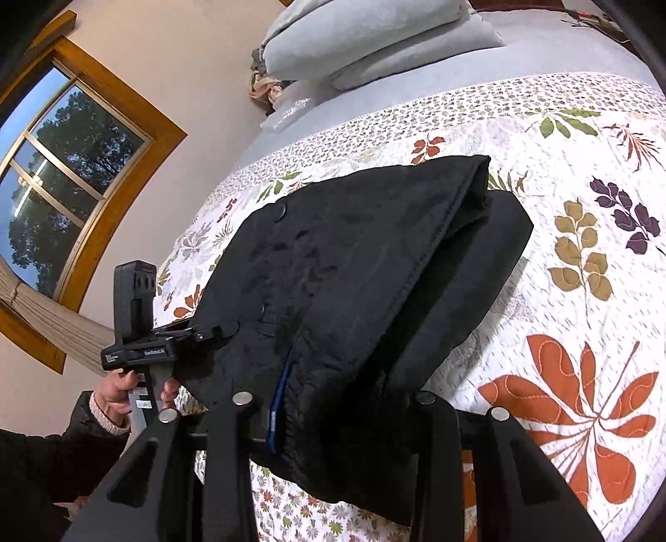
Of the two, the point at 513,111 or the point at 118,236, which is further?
the point at 118,236

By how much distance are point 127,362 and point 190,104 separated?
1.858 m

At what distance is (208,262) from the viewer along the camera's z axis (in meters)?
0.569

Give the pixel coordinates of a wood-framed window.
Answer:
(75, 175)

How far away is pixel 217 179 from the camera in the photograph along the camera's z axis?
149.8 centimetres

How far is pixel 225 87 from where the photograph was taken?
138.7cm

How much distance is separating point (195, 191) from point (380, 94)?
1.318m

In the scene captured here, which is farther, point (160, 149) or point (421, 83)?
point (160, 149)

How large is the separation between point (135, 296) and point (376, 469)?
0.255 metres

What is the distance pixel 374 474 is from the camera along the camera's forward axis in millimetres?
84

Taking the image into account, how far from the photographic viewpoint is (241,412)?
0.242 ft

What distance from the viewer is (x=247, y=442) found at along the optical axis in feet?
0.218

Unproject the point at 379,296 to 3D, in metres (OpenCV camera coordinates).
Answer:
(0.021, 0.005, 0.111)

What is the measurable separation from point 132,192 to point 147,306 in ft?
4.657

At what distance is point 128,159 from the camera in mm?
1064

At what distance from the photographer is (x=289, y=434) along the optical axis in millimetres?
84

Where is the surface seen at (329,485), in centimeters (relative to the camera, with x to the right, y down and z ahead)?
(-0.1, 8.6, 8.4)

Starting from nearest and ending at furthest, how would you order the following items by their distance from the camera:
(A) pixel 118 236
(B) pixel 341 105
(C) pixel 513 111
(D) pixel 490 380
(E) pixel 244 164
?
1. (D) pixel 490 380
2. (C) pixel 513 111
3. (B) pixel 341 105
4. (E) pixel 244 164
5. (A) pixel 118 236
